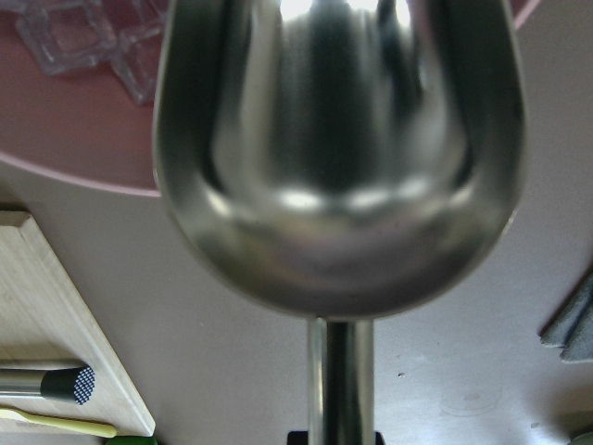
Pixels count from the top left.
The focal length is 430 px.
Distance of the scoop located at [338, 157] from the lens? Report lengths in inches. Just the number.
5
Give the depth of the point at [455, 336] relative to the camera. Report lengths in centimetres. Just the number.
37
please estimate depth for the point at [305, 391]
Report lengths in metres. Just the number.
0.44
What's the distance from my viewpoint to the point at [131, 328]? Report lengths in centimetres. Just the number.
38
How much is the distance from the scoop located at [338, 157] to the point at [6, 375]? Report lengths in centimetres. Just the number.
41
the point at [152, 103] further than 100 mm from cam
Yes.
